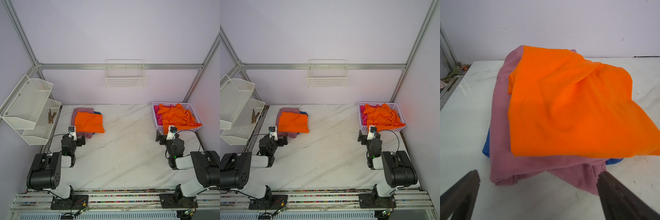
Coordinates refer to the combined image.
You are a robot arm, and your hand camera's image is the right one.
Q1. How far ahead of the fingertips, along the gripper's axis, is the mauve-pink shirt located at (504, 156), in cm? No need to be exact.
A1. Roughly 4 cm ahead of the tips.

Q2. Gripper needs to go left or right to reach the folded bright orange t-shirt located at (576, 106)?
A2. Right, no doubt.

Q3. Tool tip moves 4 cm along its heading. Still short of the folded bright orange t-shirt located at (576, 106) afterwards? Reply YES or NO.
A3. YES

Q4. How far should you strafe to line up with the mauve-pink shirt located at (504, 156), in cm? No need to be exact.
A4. It's 4 cm left.

